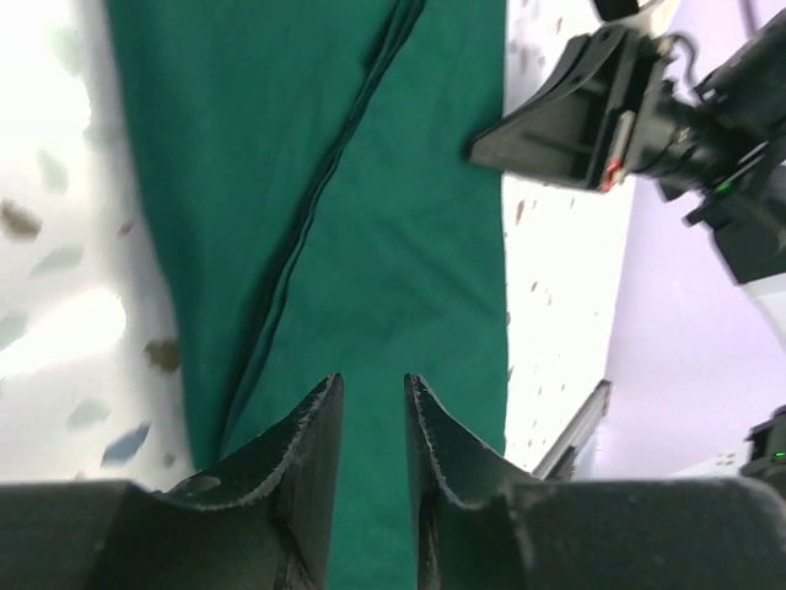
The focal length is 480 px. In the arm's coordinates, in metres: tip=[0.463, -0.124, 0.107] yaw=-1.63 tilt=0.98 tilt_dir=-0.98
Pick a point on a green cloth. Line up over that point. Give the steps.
Green cloth: at (326, 226)
Going straight down, the gripper lands at: (239, 322)
Error right in the picture ≈ 0.051 m
Error up in the picture ≈ 0.032 m
Picture right, in the arm's axes = (cos(yaw), sin(yaw)) = (cos(-1.63), sin(-1.63)) = (-0.059, -0.998)
Picture up, in the arm's axes = (-sin(yaw), cos(yaw)) = (0.998, -0.059)
Move = error right * picture right + error up * picture up = 0.051 * (-0.059, -0.998) + 0.032 * (0.998, -0.059) = (0.029, -0.053) m
Goal = tip + move = (0.463, -0.124) + (0.029, -0.053) = (0.492, -0.177) m
Distance to move = sqrt(0.029^2 + (-0.053)^2) = 0.060 m
Lined up before moving (within 0.02 m)? 0.060 >= 0.02, so no
